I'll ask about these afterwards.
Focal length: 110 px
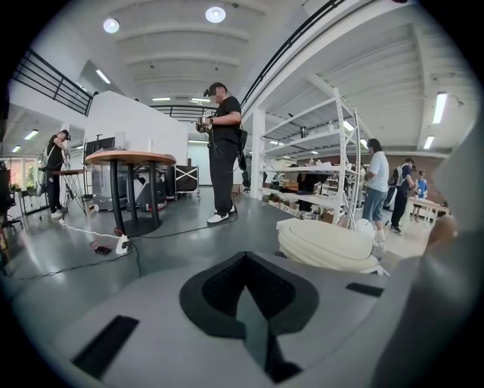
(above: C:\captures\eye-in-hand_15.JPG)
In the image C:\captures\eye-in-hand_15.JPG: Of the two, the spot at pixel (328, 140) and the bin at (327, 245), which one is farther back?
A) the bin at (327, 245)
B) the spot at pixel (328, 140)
B
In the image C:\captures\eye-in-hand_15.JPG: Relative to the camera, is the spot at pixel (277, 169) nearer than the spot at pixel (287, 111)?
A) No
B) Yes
B
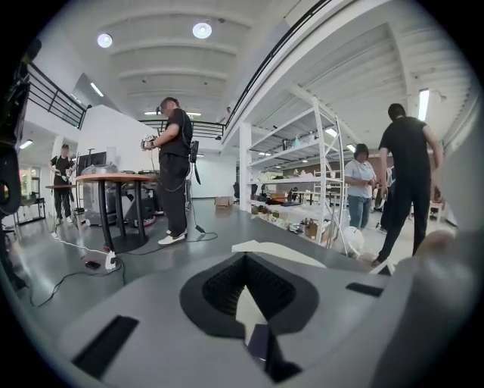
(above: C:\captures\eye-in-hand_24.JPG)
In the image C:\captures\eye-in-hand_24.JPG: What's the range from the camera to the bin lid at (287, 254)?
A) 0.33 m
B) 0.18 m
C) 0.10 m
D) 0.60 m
A
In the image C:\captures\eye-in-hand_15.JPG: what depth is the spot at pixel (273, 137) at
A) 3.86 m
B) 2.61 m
B
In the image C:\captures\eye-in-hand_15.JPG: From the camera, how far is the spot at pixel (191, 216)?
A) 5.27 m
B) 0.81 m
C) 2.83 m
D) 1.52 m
D
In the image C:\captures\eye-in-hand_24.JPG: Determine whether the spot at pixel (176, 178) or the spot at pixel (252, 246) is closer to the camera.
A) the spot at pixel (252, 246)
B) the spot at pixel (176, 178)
A
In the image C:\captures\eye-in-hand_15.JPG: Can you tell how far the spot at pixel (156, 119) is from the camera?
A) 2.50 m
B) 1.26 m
A
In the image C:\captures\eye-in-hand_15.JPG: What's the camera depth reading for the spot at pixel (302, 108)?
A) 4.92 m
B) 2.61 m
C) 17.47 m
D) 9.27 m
B
